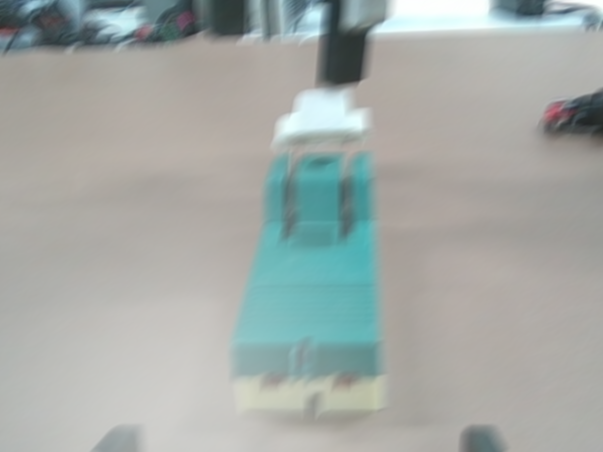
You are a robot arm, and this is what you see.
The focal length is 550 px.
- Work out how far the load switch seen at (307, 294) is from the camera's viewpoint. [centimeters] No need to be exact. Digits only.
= 18
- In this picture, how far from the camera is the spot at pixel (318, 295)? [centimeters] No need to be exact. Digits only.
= 18
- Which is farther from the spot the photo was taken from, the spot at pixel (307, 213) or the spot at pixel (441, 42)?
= spot at pixel (441, 42)
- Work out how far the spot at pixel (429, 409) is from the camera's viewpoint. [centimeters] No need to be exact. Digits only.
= 17
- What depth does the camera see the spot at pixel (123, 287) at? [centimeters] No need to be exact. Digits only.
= 24
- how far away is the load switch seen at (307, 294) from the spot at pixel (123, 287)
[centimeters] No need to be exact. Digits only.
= 10
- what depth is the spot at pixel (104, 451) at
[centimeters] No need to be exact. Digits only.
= 14
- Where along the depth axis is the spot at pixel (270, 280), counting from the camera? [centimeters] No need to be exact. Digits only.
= 18
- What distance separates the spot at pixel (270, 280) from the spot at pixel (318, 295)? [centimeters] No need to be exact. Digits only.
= 2
